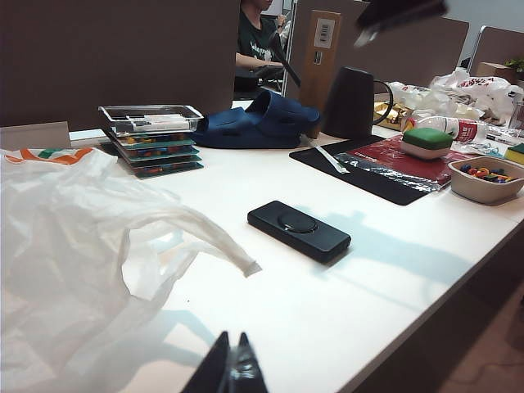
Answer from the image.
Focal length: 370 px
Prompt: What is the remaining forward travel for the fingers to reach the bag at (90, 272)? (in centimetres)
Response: 13.0 cm

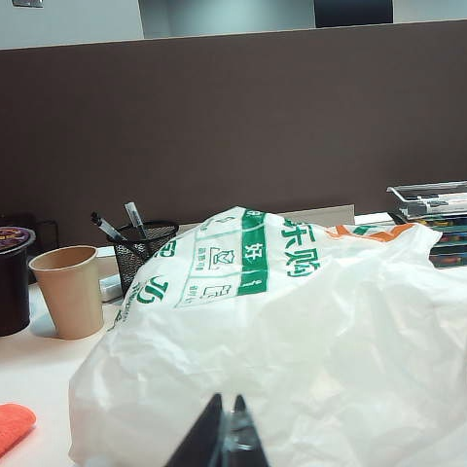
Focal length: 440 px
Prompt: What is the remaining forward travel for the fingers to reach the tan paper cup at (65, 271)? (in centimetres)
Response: 33.5 cm

